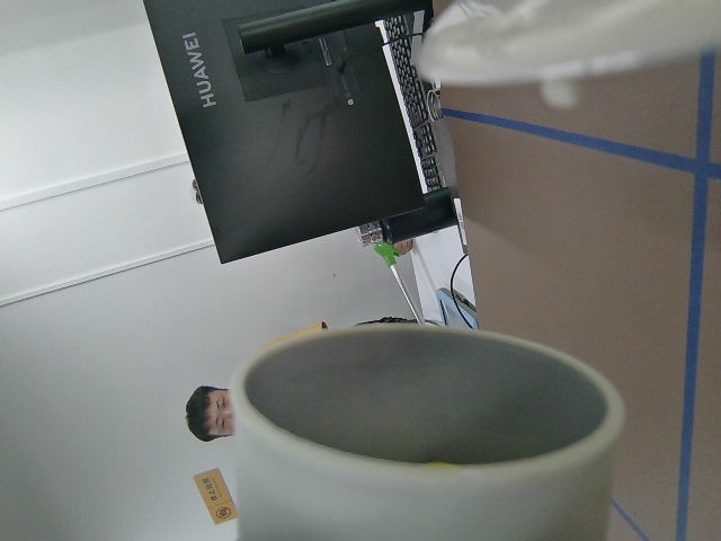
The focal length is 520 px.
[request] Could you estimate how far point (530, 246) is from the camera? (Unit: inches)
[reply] 22.9 inches.
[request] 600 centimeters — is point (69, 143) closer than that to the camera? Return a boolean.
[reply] True
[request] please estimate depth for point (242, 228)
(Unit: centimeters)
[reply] 73.3 centimeters.
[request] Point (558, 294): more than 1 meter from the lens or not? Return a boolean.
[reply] False
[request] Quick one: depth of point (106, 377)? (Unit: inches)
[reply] 106.1 inches.
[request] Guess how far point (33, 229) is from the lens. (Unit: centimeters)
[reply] 240.4 centimeters.
